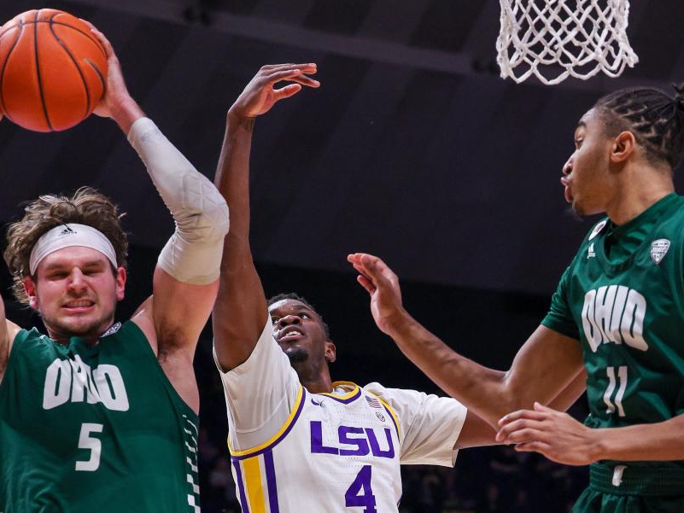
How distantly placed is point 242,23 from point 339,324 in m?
4.23

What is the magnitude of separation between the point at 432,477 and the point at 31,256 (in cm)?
1792

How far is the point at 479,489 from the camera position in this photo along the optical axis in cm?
2520

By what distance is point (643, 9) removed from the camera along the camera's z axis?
20417 mm

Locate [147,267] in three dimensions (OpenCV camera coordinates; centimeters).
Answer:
(-207, 12, 2147)

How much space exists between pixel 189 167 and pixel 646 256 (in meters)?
1.47

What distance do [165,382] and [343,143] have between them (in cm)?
1570

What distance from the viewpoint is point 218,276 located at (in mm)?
6310

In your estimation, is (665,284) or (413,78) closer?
(665,284)

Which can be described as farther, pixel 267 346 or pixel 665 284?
pixel 267 346

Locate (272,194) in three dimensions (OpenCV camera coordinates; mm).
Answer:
(-756, -682, 22055)

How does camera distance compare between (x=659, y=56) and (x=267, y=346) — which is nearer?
(x=267, y=346)

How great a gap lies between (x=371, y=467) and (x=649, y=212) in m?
2.29

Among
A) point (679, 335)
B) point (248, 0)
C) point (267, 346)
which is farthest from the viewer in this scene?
point (248, 0)

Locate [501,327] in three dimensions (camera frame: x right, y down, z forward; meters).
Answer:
(1.84, 0.82, 23.26)

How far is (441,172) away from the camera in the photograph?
2215 cm

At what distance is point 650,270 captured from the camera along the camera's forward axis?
553 cm

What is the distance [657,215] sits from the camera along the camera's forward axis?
573 cm

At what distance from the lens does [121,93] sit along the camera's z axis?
652 cm

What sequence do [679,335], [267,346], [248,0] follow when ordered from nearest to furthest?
[679,335] → [267,346] → [248,0]

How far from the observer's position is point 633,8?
2043 cm

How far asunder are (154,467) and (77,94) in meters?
1.24

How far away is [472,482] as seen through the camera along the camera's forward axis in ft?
83.3
